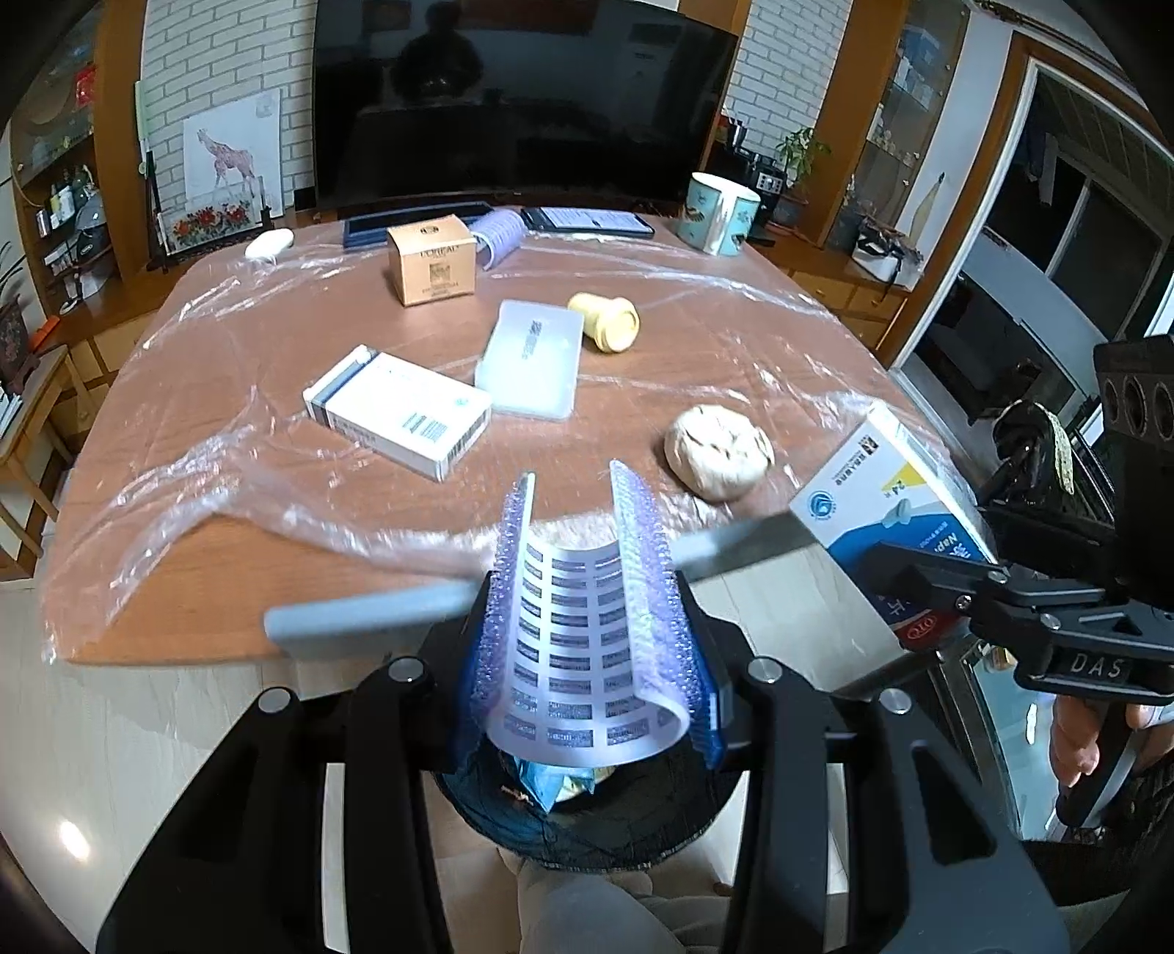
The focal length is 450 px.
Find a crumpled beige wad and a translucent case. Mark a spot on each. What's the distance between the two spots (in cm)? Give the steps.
Crumpled beige wad: pixel (720, 452), depth ~ 22.0 cm
Translucent case: pixel (533, 360), depth ~ 23.7 cm
Offset across the image ~ 10.9 cm
Depth offset = 23.7 - 22.0 = 1.7 cm
Distance = sqrt(offset across the image**2 + depth offset**2) = sqrt(10.9**2 + 1.7**2) = 11.0 cm
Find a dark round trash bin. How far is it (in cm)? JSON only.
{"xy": [580, 830], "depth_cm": 29.3}
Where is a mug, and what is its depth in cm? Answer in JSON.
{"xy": [716, 213], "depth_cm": 41.8}
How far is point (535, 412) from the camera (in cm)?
24.4
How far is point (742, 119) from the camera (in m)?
1.41
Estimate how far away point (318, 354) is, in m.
0.25
